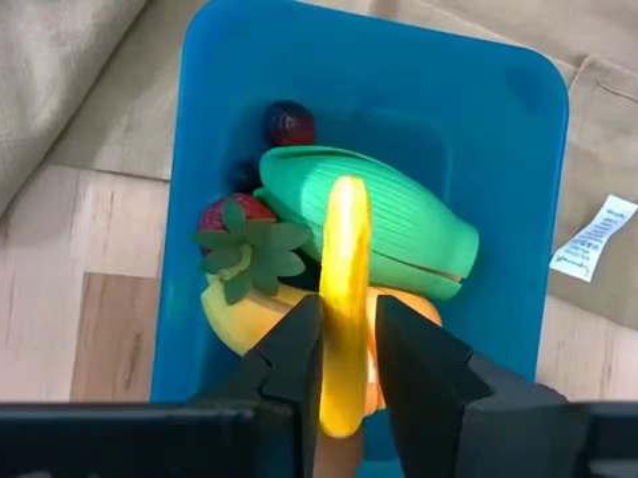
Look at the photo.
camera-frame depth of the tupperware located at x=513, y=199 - 15.9 cm
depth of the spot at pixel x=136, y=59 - 18.4 cm
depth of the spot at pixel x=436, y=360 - 7.1 cm
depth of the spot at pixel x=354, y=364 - 10.2 cm
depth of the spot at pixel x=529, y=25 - 21.9 cm
